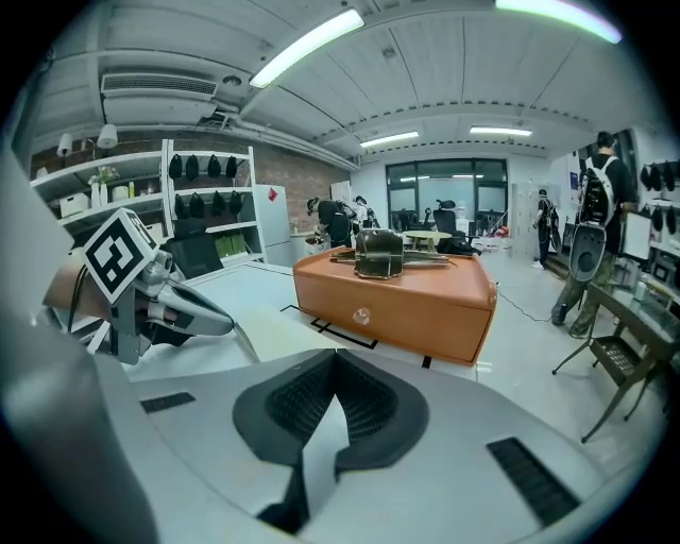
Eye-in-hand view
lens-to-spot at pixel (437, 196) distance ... 3.95 metres
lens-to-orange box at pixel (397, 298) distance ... 0.15 metres
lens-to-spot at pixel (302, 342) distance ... 0.15 metres
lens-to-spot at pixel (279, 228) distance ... 2.27 metres
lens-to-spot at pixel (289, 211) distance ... 3.11 metres
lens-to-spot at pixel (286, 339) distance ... 0.16 metres
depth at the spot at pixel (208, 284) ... 0.43 metres
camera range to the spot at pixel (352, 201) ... 4.02 metres
